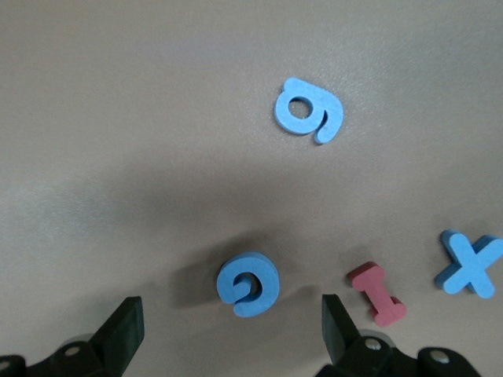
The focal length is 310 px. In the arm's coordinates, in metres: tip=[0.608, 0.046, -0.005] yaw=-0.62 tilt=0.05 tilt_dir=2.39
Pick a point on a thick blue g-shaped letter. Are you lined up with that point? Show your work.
Thick blue g-shaped letter: pixel (325, 118)
Going straight down, the gripper lands at: (233, 300)
Error right in the picture ≈ 0.047 m
Error up in the picture ≈ 0.095 m
Picture right, in the arm's axes = (cos(yaw), sin(yaw)) = (cos(-0.62), sin(-0.62)) = (0.814, -0.581)
Picture up, in the arm's axes = (-sin(yaw), cos(yaw)) = (0.581, 0.814)
Move = error right × picture right + error up × picture up = 0.047 × (0.814, -0.581) + 0.095 × (0.581, 0.814) = (0.093, 0.050) m
Goal = tip + move = (0.608, 0.046) + (0.093, 0.050) = (0.701, 0.096) m
Length of the move = √(0.093² + 0.050²) = 0.106 m
Lined up (within 0.02 m)? 0.106 ≥ 0.02, so no
